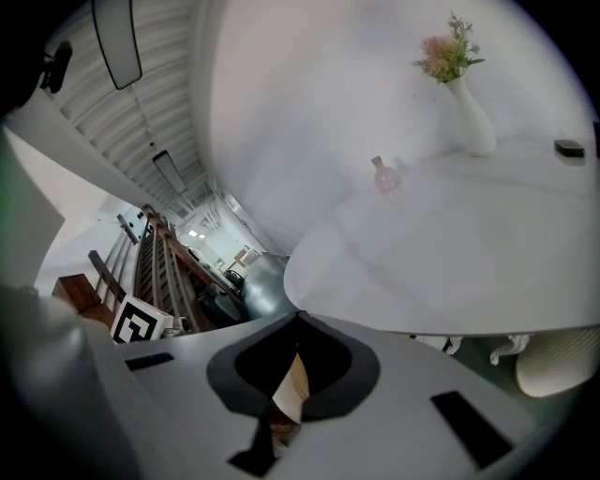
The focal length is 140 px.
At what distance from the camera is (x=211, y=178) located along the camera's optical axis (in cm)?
250.0

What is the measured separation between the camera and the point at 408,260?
179 millimetres

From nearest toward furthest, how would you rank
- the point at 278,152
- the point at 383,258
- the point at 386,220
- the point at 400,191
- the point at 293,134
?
the point at 383,258 < the point at 386,220 < the point at 400,191 < the point at 293,134 < the point at 278,152

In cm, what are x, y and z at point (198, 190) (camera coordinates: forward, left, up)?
(290.2, 240.3, 127.4)

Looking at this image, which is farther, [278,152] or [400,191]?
[278,152]

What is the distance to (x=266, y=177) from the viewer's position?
1.19m

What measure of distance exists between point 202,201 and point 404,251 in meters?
4.30

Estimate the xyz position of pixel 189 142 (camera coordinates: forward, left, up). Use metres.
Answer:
(1.590, 1.660, 1.548)

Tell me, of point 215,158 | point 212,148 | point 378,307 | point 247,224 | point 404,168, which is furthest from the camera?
point 247,224

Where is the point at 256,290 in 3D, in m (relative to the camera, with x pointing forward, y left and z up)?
(2.594, 0.795, -0.898)

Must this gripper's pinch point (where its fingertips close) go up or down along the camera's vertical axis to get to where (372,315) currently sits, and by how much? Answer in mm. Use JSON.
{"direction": "down", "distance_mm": 38}

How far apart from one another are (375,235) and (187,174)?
10.637ft

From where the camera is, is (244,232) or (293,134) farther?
(244,232)

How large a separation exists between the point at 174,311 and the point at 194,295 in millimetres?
694

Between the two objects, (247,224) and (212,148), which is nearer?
(212,148)

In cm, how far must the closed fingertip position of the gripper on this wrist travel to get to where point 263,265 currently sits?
340.7

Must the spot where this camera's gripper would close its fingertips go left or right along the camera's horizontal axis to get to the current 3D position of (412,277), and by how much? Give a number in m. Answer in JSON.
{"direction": "right", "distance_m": 0.158}

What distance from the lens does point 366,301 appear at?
0.18 metres

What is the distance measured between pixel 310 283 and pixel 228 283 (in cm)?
304.6

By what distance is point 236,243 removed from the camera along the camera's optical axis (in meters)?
4.32

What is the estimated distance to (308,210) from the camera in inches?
44.45

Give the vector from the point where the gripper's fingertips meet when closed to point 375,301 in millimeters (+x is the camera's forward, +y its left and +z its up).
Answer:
(63, -112, -25)

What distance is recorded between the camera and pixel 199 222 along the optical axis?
12.094 feet

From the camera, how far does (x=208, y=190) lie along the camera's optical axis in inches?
127.86

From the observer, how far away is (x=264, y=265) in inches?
130.94

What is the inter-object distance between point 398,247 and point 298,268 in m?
0.25

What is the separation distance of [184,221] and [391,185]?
464.2 centimetres
